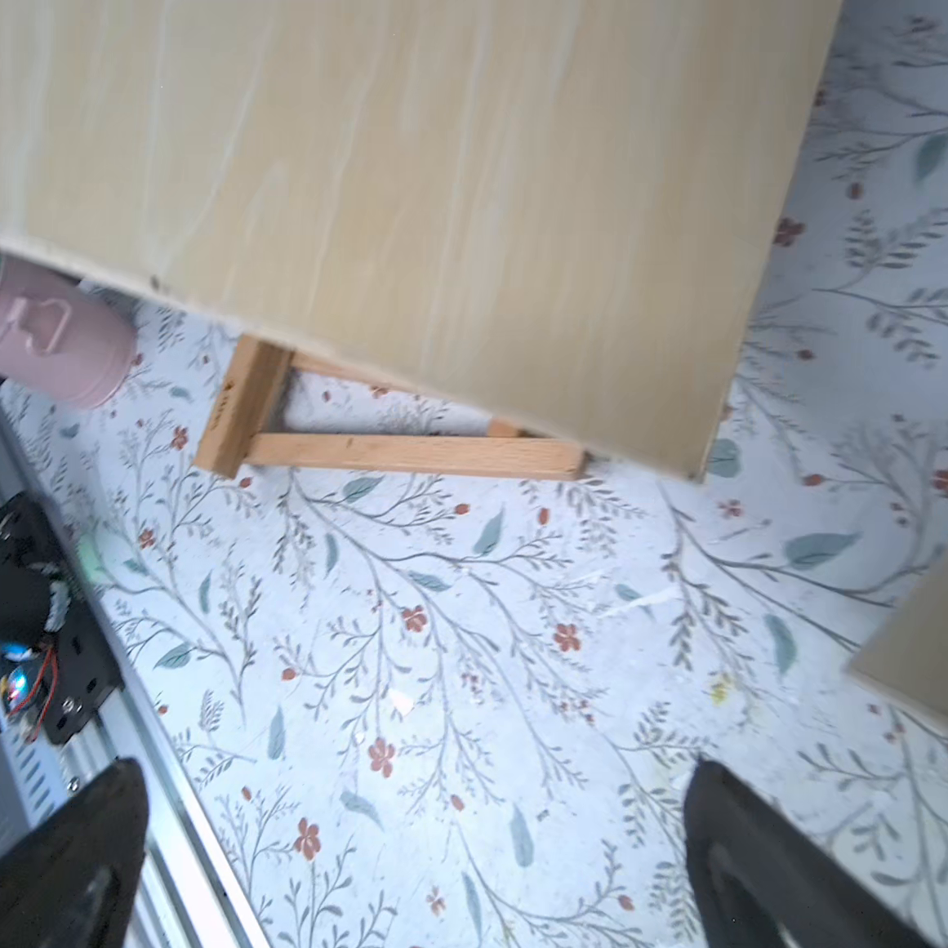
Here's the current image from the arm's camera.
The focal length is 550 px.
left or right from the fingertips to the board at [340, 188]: left
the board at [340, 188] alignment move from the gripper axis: left: 19 mm, then up: 88 mm
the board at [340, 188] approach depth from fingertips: 71 mm
